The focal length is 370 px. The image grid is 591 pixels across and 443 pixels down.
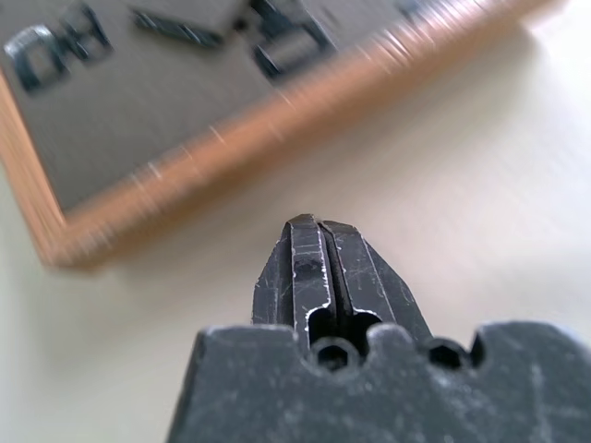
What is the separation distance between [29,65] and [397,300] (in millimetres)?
129

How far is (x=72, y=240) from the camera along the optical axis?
0.312 ft

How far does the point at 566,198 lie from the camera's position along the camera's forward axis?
11.5cm

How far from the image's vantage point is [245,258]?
116 mm

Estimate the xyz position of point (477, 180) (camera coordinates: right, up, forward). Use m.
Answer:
(0.061, 0.013, 0.119)

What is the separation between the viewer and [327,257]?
0.076 meters

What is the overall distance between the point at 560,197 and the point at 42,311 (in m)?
0.174

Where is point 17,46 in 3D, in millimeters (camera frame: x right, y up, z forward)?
(-88, 56, 116)

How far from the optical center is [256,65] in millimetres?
104

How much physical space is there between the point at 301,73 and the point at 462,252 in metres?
0.073

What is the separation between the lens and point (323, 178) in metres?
0.122

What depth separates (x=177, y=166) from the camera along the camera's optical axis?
98 mm

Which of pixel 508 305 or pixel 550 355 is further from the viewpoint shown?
pixel 508 305

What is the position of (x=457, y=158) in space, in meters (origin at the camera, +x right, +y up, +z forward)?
(0.056, 0.021, 0.122)

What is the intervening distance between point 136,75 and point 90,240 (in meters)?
0.051

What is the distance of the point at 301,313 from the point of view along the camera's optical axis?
63 millimetres

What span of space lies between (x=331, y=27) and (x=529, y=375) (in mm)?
97

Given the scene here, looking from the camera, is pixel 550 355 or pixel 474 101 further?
pixel 474 101

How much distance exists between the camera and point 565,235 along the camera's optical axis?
11.2cm

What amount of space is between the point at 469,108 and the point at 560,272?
0.060 metres

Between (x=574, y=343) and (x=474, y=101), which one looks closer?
(x=574, y=343)
